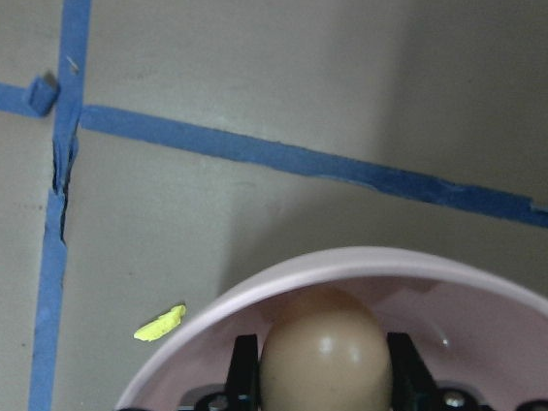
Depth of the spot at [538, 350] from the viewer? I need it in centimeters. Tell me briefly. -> Seen from the camera, the spot at [538, 350] lies at a depth of 16.4 cm.
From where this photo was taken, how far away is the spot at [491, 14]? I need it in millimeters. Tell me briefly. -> The distance between the lens and the spot at [491, 14] is 149 mm.
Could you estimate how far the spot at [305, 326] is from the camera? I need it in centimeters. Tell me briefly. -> Looking through the camera, the spot at [305, 326] is about 13.6 cm away.
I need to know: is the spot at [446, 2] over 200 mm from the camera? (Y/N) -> N
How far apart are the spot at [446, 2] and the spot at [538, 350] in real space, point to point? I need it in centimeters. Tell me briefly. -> The Euclidean distance from the spot at [446, 2] to the spot at [538, 350] measures 13.0 cm.
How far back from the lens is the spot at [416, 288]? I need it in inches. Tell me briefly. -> The range from the camera to the spot at [416, 288] is 6.5 in.
